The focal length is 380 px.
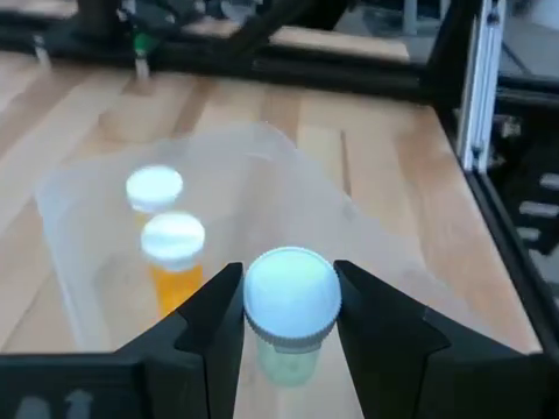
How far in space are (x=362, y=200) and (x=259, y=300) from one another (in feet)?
0.673

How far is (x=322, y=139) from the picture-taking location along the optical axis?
341 mm

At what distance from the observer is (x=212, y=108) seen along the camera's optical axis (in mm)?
357

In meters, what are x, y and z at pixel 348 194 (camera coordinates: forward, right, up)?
(0.287, 0.051, 0.011)

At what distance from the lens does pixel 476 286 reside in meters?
0.238

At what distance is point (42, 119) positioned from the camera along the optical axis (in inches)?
12.25

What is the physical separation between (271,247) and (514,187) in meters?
0.362

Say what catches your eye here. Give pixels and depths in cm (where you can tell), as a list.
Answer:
- clear bin (261, 175)
- greenish bottle (287, 305): 9.3 cm

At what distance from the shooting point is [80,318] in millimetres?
186

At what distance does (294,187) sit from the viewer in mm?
285

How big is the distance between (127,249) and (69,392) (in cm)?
20.1

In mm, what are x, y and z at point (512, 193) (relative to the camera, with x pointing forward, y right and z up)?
(469, 278, 19)

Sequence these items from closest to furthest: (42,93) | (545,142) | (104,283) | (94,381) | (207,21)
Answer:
(94,381) → (104,283) → (42,93) → (545,142) → (207,21)

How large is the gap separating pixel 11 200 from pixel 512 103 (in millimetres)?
466

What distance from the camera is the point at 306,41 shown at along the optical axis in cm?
51.8

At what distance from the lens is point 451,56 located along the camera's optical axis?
0.383 m

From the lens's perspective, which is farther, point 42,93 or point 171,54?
point 171,54
